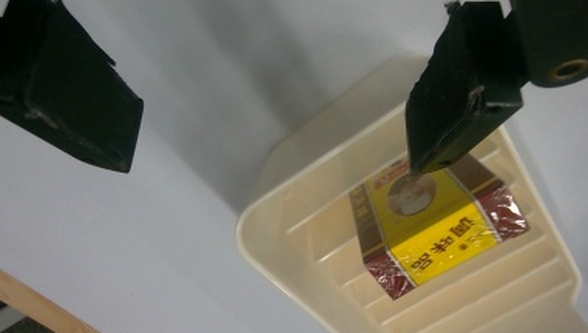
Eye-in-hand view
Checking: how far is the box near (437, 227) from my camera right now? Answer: Its depth is about 118 mm.
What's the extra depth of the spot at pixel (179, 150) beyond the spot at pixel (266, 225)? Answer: 51 mm.
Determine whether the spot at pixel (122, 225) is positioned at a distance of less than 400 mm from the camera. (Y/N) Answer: Y
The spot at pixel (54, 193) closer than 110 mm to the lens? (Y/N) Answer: N
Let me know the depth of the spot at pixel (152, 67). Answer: Roughly 217 mm from the viewpoint.
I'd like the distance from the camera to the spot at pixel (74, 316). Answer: Its depth is about 330 mm.
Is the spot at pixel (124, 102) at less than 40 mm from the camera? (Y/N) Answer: N
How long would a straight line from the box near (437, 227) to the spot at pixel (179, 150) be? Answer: Estimated: 183 mm.
